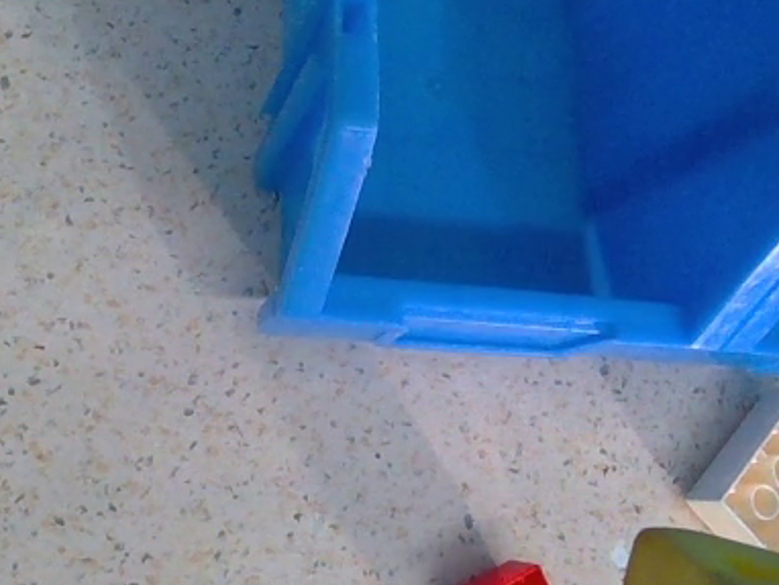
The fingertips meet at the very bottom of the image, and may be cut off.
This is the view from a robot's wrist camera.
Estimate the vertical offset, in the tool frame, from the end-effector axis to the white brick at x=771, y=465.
5.0in down
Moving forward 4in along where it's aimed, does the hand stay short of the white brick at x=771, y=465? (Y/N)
Y
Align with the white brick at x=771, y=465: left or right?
Right
